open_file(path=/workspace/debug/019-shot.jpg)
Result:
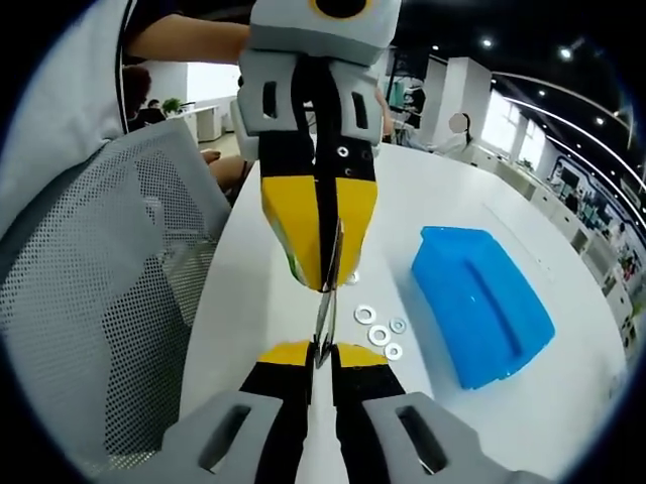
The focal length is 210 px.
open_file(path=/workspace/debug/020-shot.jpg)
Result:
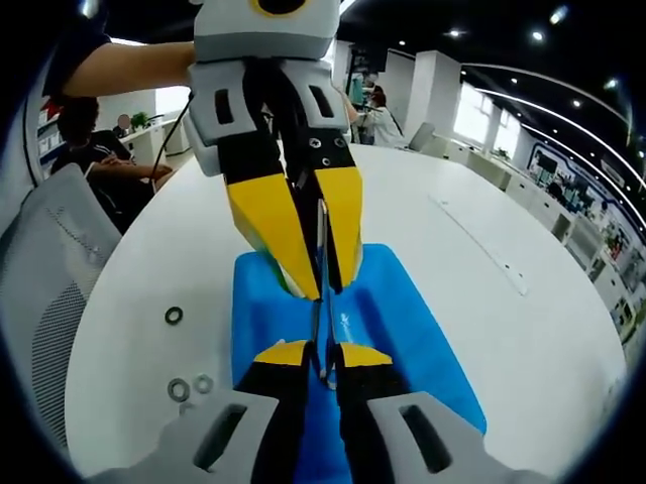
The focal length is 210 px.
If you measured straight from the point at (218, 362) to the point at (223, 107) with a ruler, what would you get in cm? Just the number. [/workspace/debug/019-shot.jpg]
484.3
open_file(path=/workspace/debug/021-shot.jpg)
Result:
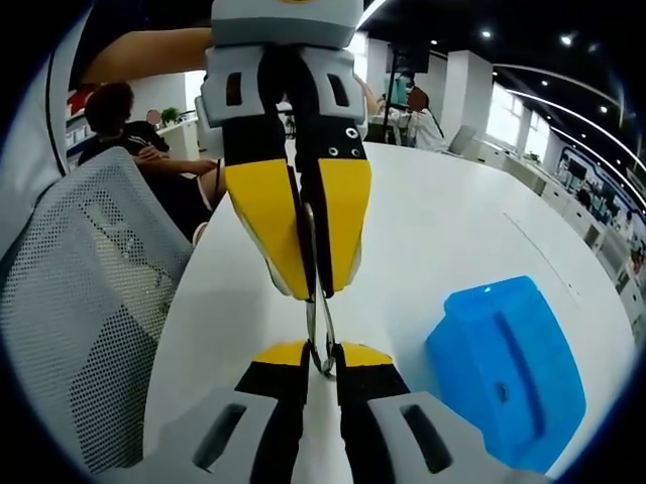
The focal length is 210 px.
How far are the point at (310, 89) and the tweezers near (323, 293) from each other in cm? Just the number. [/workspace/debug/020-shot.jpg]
10.0
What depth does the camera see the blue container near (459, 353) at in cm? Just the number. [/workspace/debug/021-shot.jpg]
10.1
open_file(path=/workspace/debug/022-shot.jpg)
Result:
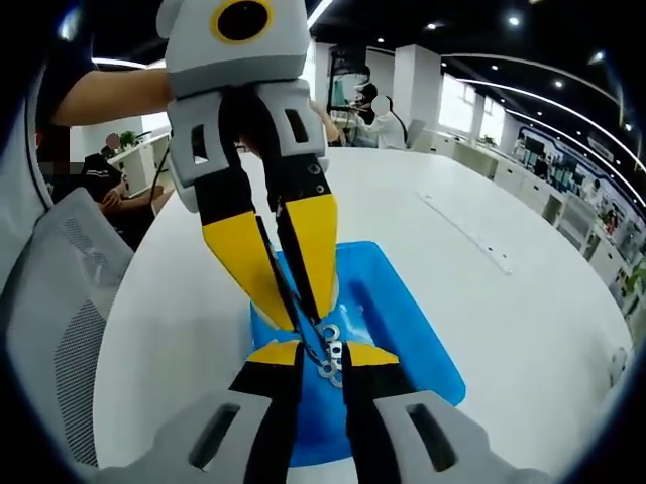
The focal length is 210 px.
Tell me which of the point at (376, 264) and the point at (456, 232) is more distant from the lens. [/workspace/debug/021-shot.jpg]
point at (456, 232)
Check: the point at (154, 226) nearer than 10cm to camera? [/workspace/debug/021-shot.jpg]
no
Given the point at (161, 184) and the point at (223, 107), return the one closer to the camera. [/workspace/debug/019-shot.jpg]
point at (161, 184)
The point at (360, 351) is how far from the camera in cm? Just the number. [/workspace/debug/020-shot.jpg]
9.1
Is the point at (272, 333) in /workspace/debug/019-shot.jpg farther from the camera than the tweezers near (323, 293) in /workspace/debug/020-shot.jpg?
yes
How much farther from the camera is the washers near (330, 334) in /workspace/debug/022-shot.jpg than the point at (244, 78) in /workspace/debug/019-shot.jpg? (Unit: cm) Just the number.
10.7
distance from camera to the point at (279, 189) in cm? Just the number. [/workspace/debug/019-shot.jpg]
7.7
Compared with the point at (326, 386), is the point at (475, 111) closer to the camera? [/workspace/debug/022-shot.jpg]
no
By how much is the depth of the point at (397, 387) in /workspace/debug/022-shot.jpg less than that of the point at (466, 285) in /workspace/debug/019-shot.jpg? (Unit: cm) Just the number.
15.5
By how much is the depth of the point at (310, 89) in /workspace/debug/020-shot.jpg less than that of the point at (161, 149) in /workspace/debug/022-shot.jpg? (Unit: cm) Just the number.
265.2
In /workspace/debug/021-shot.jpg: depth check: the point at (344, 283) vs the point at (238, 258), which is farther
point at (238, 258)
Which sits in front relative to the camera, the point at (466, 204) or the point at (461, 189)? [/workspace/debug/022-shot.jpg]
point at (466, 204)
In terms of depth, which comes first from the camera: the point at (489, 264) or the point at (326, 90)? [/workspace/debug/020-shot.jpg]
point at (326, 90)
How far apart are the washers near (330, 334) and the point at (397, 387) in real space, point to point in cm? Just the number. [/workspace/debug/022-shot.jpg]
12.3
